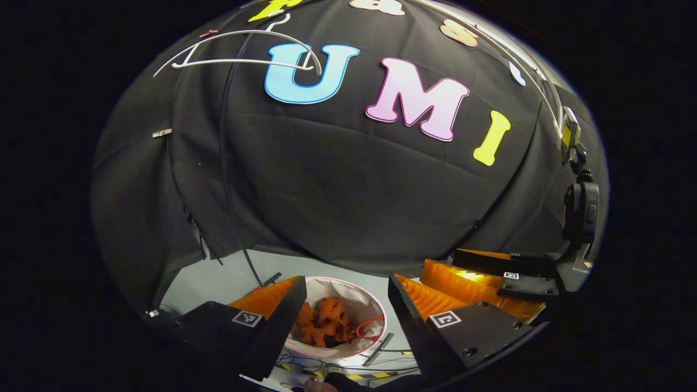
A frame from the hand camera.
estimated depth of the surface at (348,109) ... 50.2 centimeters.
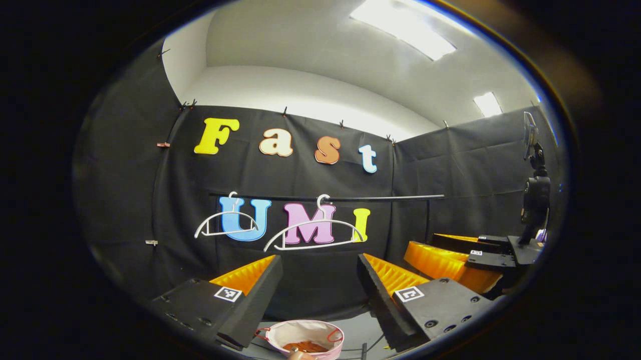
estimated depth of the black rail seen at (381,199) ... 47.6 centimeters.
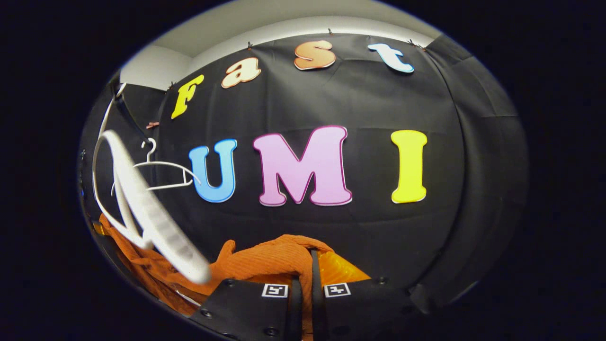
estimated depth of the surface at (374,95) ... 43.7 centimeters.
